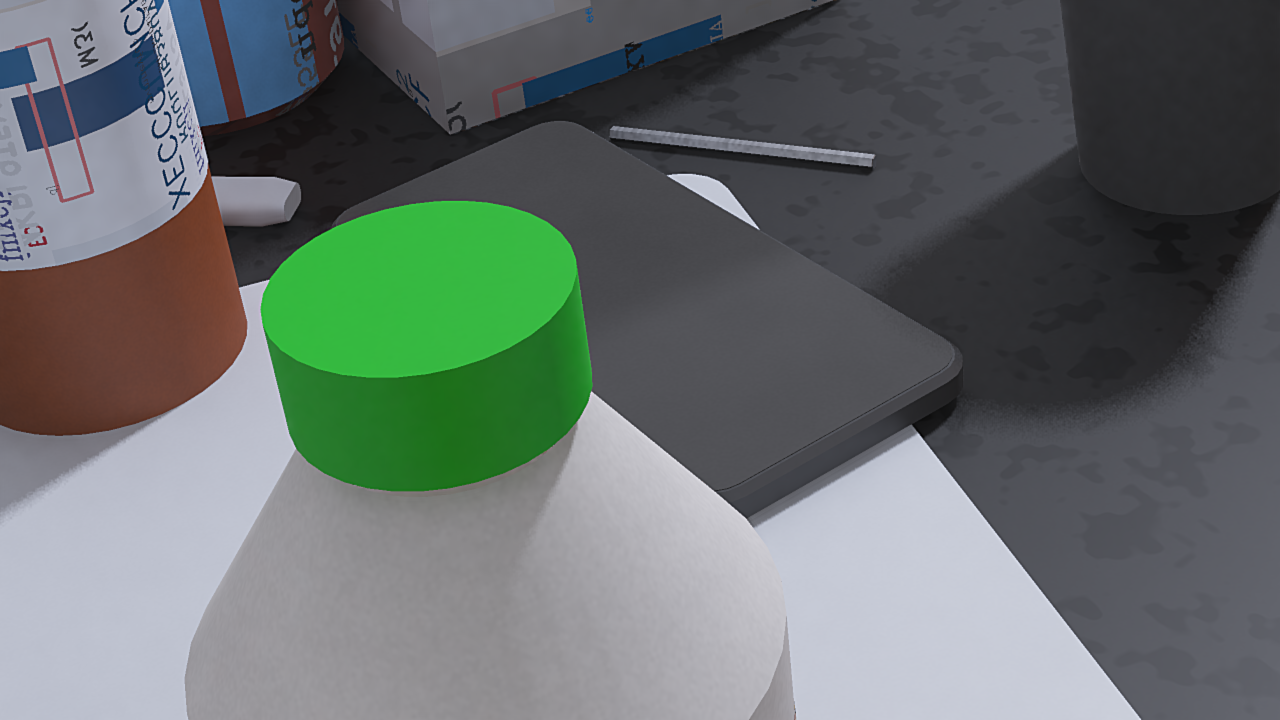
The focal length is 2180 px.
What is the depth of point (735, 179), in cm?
49.9
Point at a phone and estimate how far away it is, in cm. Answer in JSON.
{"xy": [707, 317], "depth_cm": 43.7}
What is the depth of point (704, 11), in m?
0.55
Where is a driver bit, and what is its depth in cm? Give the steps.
Location: (743, 148)
Endpoints: (609, 133), (875, 162)
Apparent span = sqrt((875 - 609)^2 + (162 - 133)^2) = 268 px
Real span ≈ 6.5 cm
Depth = focal length * real span / apparent span = 2180 * 6.5 / 268 = 52.9 cm
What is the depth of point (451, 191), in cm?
48.8
